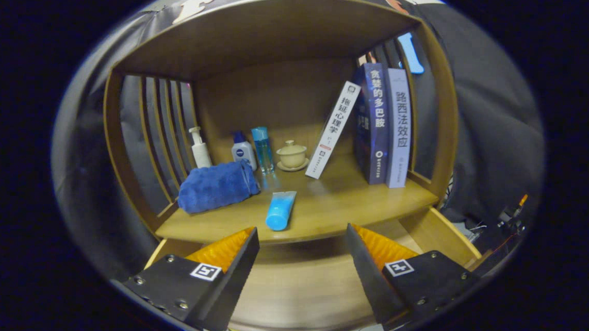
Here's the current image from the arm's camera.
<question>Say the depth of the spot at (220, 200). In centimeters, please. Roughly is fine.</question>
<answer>approx. 30 cm</answer>
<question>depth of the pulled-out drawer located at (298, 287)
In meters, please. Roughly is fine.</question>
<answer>approx. 0.21 m</answer>
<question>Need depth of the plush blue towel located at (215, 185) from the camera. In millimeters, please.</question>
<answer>approx. 297 mm</answer>
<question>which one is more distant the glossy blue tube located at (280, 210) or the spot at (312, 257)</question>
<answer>the spot at (312, 257)</answer>
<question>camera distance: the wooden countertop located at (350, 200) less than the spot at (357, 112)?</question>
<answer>yes</answer>
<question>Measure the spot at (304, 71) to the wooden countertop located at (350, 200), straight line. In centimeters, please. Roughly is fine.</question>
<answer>approx. 43 cm</answer>
